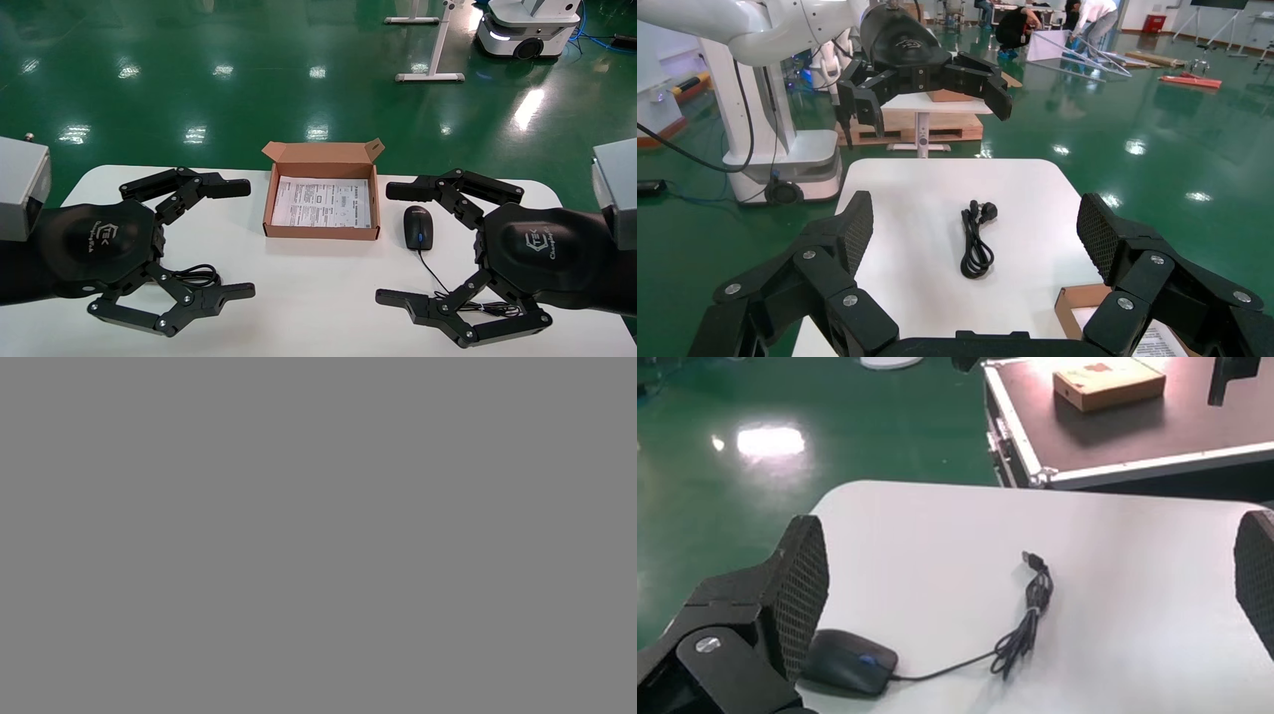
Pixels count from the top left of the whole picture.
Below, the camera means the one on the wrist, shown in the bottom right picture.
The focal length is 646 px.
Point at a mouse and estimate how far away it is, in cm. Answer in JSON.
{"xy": [850, 661], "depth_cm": 58.5}
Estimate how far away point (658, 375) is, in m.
3.38
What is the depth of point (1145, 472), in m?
1.37
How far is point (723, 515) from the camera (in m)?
2.32
